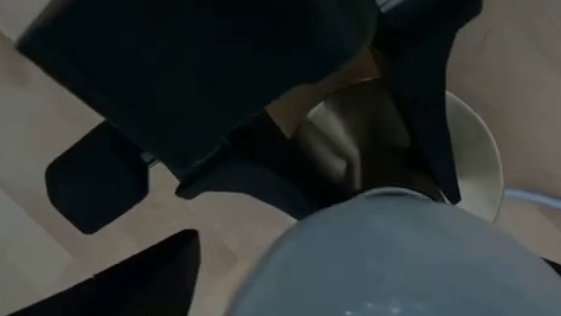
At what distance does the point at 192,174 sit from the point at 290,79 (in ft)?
0.243

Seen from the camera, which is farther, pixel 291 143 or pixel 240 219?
pixel 240 219

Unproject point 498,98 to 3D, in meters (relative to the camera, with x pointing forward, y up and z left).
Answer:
(0.167, 0.026, -0.097)

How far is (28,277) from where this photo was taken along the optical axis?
261 mm

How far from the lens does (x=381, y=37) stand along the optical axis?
12.5 cm

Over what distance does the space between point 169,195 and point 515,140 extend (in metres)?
0.178

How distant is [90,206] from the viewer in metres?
0.140

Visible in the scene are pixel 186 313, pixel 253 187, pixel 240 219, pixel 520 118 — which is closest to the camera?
pixel 186 313

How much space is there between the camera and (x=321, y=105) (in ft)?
0.611

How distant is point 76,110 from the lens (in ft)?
0.726

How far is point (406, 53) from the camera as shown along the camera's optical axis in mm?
124

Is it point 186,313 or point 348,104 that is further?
point 348,104

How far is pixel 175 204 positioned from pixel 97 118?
0.064 meters

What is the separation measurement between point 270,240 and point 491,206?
11.4cm

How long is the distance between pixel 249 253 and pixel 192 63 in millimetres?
161

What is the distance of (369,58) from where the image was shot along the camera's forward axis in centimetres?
18.0

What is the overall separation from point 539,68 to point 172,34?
0.159m

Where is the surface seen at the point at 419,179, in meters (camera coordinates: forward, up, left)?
(0.161, -0.009, -0.059)

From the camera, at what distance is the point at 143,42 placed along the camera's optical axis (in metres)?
0.069

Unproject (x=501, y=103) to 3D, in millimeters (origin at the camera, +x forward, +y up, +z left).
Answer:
(167, 24, -98)

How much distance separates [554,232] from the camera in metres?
0.174

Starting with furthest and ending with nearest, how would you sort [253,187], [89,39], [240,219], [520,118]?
[240,219] → [520,118] → [253,187] → [89,39]

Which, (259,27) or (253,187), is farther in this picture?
(253,187)
